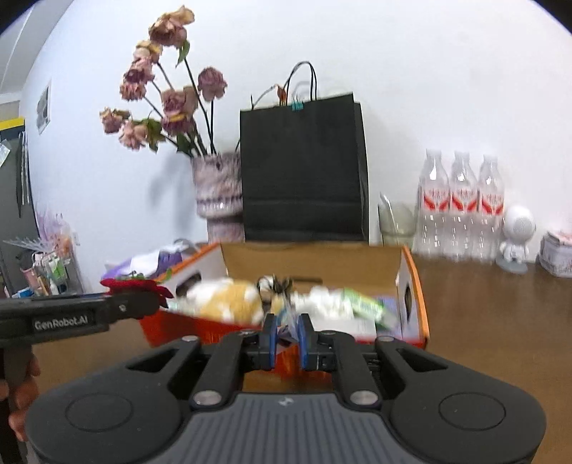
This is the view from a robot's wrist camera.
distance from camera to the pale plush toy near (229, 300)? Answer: 31.0 cm.
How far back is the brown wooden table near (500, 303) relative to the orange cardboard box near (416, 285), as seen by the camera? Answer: 4.8 cm.
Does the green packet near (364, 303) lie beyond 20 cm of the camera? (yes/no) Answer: Yes.
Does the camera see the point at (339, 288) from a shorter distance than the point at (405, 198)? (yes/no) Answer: Yes.
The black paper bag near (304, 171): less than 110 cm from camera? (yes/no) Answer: Yes.
